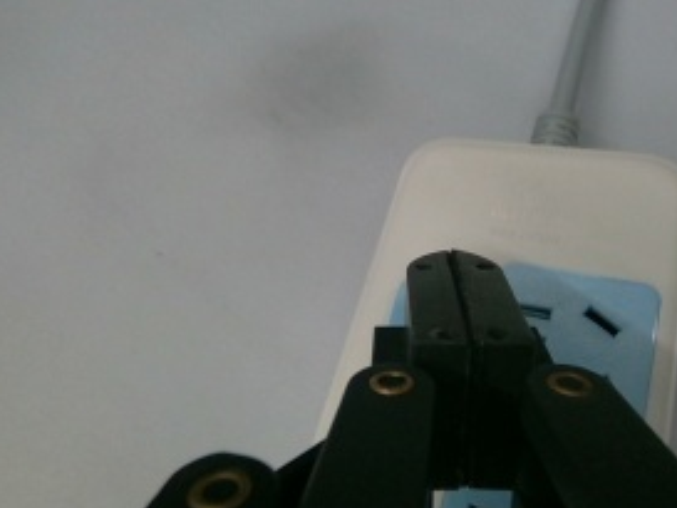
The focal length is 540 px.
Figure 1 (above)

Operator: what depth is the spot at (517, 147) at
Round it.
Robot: Approximately 13 centimetres.
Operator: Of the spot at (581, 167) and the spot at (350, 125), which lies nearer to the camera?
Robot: The spot at (581, 167), it seems.
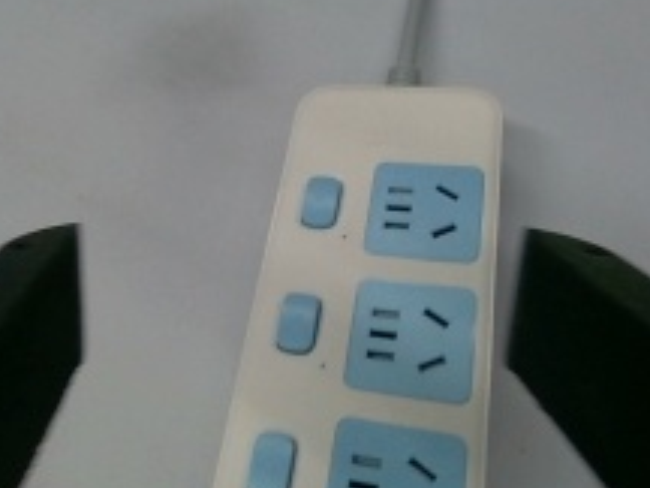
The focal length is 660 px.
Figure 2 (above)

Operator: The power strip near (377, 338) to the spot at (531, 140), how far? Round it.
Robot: Around 10 centimetres, point to point.
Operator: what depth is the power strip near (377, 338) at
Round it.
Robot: 19 centimetres.
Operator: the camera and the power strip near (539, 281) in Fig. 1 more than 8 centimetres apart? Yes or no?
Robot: Yes
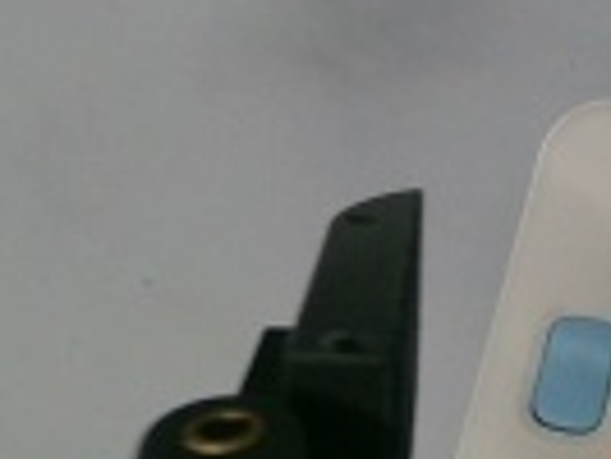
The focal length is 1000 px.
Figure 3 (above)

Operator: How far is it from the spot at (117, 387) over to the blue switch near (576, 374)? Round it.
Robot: roughly 11 centimetres
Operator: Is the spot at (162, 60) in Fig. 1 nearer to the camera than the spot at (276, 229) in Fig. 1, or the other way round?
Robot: The spot at (276, 229) in Fig. 1, I think.
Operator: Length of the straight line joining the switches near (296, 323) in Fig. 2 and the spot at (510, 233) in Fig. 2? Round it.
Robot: About 9 centimetres apart.
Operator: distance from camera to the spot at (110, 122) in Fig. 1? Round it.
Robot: The spot at (110, 122) in Fig. 1 sits about 24 centimetres away.
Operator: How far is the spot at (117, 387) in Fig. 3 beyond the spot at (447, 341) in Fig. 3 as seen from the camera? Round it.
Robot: The spot at (117, 387) in Fig. 3 is 3 centimetres farther back.
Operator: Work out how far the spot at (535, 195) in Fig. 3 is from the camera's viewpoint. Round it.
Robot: It's about 16 centimetres away.
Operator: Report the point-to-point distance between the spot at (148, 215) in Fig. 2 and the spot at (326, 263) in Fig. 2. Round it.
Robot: Around 9 centimetres.
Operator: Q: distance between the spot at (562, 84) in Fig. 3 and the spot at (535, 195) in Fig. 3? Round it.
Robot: About 5 centimetres.
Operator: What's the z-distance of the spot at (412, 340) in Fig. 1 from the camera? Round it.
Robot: The spot at (412, 340) in Fig. 1 sits about 8 centimetres away.
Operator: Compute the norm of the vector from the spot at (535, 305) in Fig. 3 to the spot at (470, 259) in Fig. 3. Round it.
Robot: I get 4 centimetres.
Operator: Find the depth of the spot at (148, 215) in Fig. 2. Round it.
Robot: Approximately 25 centimetres.
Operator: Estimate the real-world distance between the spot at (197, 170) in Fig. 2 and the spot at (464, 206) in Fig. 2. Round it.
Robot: I get 11 centimetres.
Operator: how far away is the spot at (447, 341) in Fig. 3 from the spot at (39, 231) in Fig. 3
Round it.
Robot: 11 centimetres or so.
